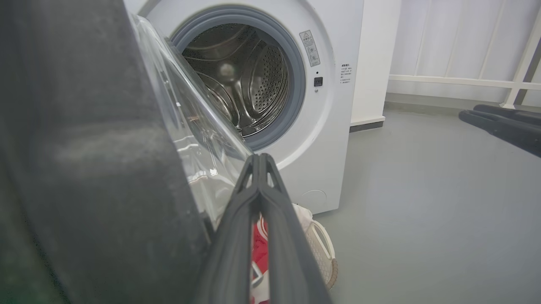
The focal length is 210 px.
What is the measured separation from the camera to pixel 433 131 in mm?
1251

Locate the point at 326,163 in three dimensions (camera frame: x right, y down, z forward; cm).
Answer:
(17.4, 5.3, 62.7)

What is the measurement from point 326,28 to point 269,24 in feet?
0.414

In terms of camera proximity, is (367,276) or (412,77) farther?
(412,77)

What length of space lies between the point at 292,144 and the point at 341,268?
0.378 m

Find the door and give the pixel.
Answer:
(84, 169)

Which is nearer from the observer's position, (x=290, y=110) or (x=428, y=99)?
(x=290, y=110)

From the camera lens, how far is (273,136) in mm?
565

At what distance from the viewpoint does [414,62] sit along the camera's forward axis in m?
1.588

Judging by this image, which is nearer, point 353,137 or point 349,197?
point 349,197

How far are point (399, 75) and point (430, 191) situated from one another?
1219mm

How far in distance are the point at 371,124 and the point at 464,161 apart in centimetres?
51.3

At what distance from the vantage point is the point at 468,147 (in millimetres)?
1068

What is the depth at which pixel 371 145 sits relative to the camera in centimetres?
116.6

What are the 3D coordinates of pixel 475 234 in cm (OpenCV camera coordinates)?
(66.2, 28.4, 62.3)

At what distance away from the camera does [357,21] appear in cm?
45.9

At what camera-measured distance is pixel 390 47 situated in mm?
1122

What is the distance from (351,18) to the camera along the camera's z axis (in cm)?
45.6

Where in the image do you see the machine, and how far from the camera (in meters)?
(330, 139), 0.590 meters
